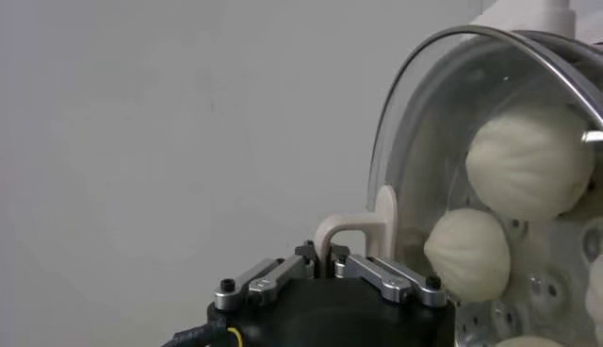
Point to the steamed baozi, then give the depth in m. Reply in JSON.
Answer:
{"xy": [467, 255], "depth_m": 0.237}

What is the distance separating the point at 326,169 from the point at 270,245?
0.516ft

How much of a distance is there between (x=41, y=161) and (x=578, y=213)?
661mm

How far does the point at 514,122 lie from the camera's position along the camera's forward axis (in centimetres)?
18.6

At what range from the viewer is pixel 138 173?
499 mm

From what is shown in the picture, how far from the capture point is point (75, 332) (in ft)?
1.676

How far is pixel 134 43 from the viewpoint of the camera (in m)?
0.487

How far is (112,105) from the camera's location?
1.609 ft

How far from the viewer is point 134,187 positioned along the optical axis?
50.0 centimetres

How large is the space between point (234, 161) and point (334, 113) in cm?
18.2

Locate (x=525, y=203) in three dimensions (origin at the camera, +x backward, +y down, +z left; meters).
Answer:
(-0.185, 0.016, -0.133)

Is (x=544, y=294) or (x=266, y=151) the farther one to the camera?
(x=266, y=151)

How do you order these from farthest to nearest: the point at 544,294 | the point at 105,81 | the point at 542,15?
1. the point at 105,81
2. the point at 544,294
3. the point at 542,15

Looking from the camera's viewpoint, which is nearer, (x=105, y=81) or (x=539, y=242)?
(x=539, y=242)

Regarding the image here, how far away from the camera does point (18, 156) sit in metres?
0.487

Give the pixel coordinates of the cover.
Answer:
[442,141]

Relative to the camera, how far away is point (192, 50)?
0.492 meters

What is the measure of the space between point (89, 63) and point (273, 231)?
39.6 centimetres

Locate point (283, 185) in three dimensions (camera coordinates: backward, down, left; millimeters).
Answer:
(-513, 15, 35)
